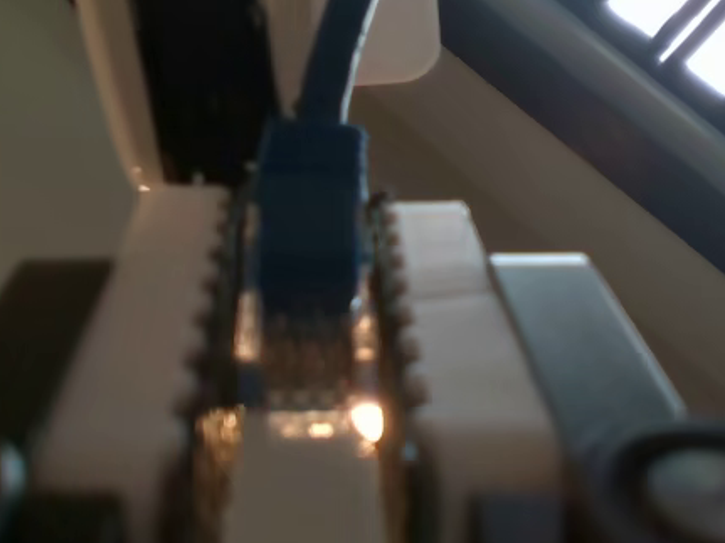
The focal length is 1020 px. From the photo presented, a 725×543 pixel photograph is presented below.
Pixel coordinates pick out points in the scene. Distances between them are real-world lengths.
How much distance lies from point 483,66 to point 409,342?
8.832ft

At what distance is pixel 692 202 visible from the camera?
263.3 cm

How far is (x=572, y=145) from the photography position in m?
2.69

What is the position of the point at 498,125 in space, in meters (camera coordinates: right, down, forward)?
(0.375, -0.403, 2.824)

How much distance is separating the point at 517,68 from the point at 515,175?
12.15 inches

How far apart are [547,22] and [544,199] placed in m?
0.48

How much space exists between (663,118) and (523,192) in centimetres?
42.4

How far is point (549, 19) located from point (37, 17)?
1316 mm

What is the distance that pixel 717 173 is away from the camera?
259.3cm

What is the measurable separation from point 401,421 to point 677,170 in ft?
8.77

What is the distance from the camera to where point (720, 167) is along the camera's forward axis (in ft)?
8.49

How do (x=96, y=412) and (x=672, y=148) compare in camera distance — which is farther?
(x=672, y=148)

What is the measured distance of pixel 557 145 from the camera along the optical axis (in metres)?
2.78

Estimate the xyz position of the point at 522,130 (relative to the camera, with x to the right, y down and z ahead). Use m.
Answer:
(0.436, -0.386, 2.801)

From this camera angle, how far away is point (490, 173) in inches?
112.96

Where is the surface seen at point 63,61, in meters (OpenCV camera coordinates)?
(-0.769, -0.540, 2.590)

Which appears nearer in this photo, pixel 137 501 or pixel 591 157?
pixel 137 501

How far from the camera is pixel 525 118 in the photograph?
2791mm

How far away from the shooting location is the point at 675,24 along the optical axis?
2583mm

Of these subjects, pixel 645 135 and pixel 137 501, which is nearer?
pixel 137 501

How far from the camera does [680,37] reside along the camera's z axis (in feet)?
8.51
